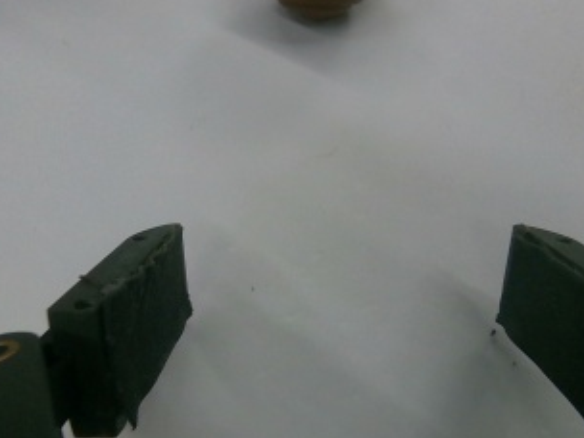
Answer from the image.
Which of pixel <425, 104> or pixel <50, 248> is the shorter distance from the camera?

When pixel <425, 104> and pixel <50, 248> are compared by distance to the camera, the closer is pixel <50, 248>.

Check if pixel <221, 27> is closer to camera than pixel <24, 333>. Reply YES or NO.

NO

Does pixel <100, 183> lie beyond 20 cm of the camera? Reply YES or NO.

NO

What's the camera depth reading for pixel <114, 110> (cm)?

As far as I can tell, pixel <114, 110> is 14.8 cm from the camera.

